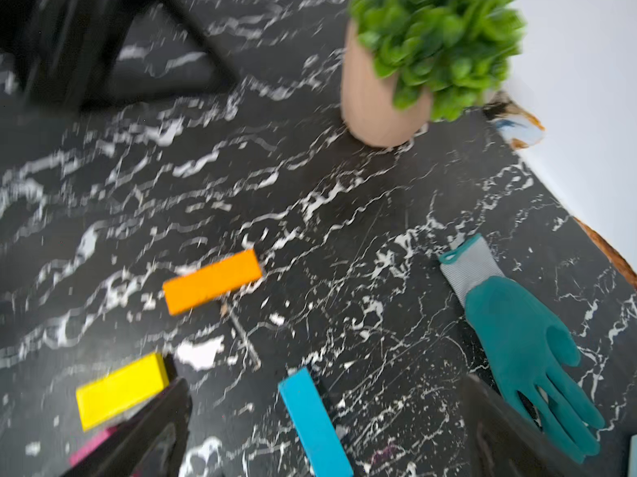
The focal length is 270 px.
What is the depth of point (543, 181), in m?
0.409
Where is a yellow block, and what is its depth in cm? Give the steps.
Pixel: (111, 394)
Edges: (112, 372), (129, 407)
Apparent size = √((129 - 112)² + (407 - 372)²) = 39 px
True size ≈ 3.0 cm
Distance = focal length × true size / apparent size = 270 × 3.0 / 39 = 20.8 cm
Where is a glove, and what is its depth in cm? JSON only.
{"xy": [527, 341], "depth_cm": 29.0}
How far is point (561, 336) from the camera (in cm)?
29.6
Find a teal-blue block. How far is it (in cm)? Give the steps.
Pixel: (310, 418)
Edges: (298, 434), (330, 420)
Apparent size = √((330 - 298)² + (434 - 420)²) = 35 px
True size ≈ 2.9 cm
Distance = focal length × true size / apparent size = 270 × 2.9 / 35 = 22.4 cm
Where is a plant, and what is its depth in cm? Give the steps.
Pixel: (443, 36)
Edges: (373, 54), (515, 54)
Apparent size = 515 - 373 = 142 px
True size ≈ 11.0 cm
Distance = focal length × true size / apparent size = 270 × 11.0 / 142 = 20.9 cm
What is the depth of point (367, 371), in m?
0.276
